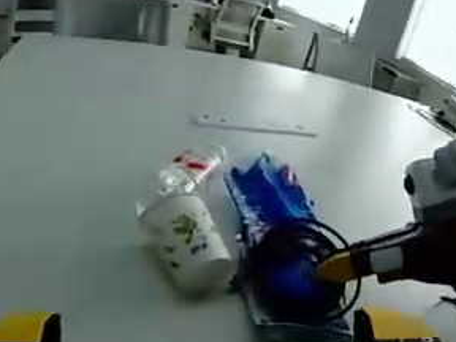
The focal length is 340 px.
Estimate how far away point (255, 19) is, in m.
3.285
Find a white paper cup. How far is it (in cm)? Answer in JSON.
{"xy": [182, 231], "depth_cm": 30.0}
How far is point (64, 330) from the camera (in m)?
0.238
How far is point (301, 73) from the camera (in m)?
1.272
